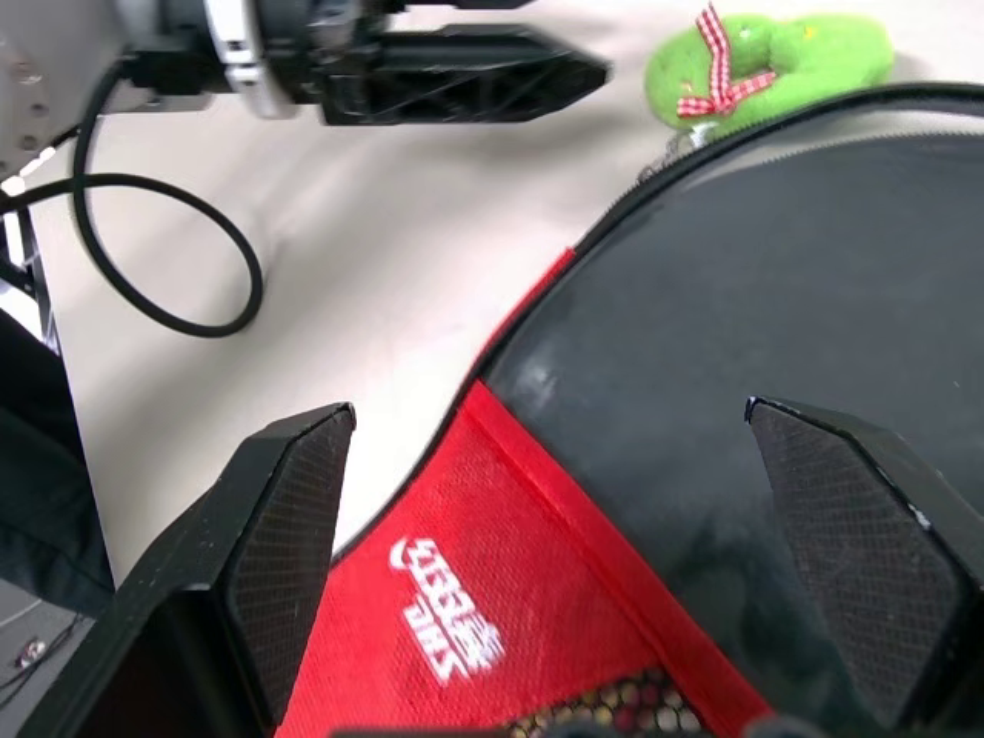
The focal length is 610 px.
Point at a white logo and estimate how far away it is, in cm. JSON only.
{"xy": [458, 641], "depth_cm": 14.1}
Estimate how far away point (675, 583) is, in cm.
14.9
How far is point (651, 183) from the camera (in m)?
0.201
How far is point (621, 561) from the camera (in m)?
0.140
